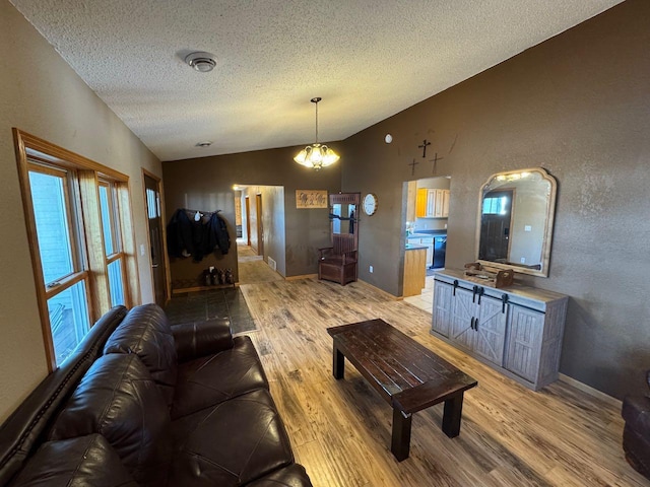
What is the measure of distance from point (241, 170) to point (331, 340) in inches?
143

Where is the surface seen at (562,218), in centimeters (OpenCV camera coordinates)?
(212, -22, 242)

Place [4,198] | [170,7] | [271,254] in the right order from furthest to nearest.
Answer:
[271,254] > [170,7] > [4,198]

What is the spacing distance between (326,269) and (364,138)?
2697mm

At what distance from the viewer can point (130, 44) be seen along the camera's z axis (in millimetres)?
1357

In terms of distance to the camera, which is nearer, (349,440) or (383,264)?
(349,440)

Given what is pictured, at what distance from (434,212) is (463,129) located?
3664 millimetres

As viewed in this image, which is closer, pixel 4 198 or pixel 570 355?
pixel 4 198

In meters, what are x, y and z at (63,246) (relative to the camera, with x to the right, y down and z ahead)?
(-1.62, 0.02, 1.67)

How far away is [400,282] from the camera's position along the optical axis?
179 inches

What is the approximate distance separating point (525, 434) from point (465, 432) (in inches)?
16.1

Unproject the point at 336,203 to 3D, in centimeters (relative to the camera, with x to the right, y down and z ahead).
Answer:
(25, -86, 578)

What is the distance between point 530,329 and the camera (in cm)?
236

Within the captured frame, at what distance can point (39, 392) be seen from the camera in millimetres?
1090

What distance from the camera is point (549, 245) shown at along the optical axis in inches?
98.7

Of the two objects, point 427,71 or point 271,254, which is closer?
point 427,71

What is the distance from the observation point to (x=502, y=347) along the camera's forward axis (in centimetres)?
257

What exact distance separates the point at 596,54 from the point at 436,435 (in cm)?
317

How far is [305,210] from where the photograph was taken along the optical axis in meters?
5.83

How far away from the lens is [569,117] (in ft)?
7.63

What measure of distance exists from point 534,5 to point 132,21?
2.54 meters

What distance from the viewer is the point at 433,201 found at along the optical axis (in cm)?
666

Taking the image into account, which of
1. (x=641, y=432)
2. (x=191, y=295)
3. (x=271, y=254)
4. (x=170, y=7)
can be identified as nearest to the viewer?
(x=170, y=7)
